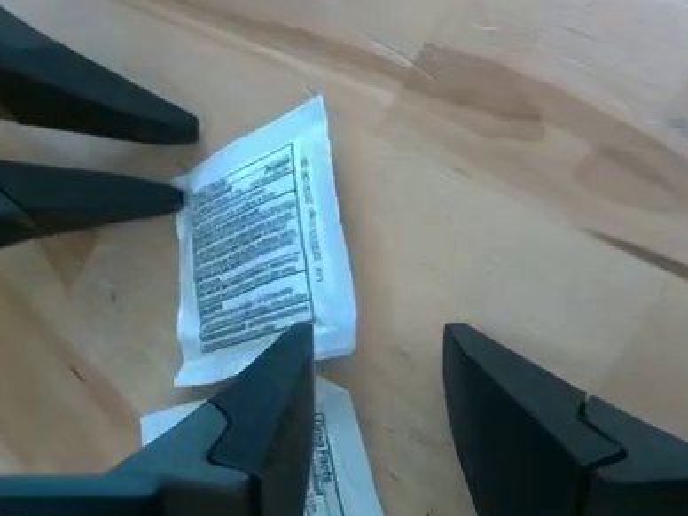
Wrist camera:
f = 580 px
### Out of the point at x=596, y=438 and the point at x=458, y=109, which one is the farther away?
The point at x=458, y=109

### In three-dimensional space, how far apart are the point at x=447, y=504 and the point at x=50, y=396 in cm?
About 11.4 cm

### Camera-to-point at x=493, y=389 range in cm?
About 8.3 cm

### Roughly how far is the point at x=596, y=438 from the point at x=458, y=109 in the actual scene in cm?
About 7.3 cm

